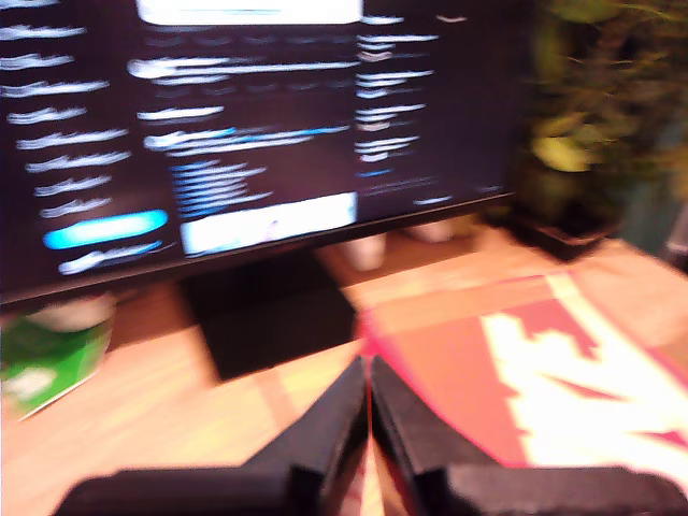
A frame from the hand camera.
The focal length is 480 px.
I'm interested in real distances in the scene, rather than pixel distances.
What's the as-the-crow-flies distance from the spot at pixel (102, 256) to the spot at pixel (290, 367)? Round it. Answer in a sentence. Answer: The estimated distance from the spot at pixel (290, 367) to the spot at pixel (102, 256) is 0.20 m.
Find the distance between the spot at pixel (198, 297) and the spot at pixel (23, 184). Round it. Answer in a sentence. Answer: From the spot at pixel (198, 297) to the spot at pixel (23, 184) it is 0.25 m.
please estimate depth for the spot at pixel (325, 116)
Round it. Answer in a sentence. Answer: Along the camera's viewing axis, the spot at pixel (325, 116) is 0.41 m out.
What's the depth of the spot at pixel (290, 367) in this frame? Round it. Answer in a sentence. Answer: The spot at pixel (290, 367) is at a depth of 0.49 m.
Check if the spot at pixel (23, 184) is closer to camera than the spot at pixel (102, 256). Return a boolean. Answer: True
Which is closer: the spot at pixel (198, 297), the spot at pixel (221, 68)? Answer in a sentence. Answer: Measured from the camera, the closer of the spot at pixel (198, 297) and the spot at pixel (221, 68) is the spot at pixel (221, 68).
